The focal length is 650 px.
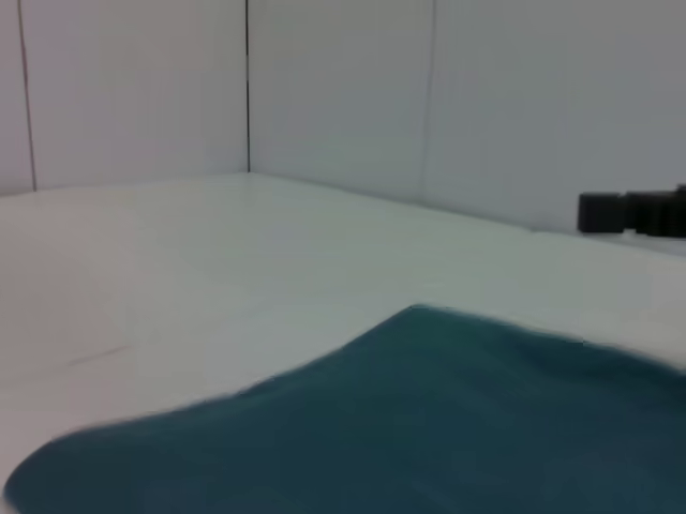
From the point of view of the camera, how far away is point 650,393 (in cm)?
38.1

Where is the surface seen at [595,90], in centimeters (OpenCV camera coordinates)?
(30.2, -20.0, 76.9)

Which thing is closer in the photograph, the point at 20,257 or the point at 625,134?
the point at 20,257

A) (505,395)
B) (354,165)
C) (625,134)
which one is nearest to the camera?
(505,395)

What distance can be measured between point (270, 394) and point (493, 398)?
0.127 meters

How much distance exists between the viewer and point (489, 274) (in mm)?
632

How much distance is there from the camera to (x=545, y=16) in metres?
0.797

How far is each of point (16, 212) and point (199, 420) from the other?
0.597 metres

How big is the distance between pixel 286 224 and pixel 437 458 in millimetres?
536

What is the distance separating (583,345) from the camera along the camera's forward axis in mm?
437

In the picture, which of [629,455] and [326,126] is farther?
[326,126]

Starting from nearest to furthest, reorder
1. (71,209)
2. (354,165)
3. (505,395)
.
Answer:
1. (505,395)
2. (71,209)
3. (354,165)

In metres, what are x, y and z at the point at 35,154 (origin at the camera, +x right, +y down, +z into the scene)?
(-0.431, -0.154, 0.947)

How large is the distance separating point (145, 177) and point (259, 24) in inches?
13.17

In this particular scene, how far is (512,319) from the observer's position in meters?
0.508

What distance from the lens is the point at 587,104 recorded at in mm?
778

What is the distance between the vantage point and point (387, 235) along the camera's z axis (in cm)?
78.0

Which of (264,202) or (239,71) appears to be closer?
(264,202)

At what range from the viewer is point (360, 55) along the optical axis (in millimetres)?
1006

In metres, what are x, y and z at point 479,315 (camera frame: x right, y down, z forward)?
(0.113, 0.043, 0.518)

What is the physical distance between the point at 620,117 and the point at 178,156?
692 mm

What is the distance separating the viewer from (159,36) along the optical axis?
3.426ft
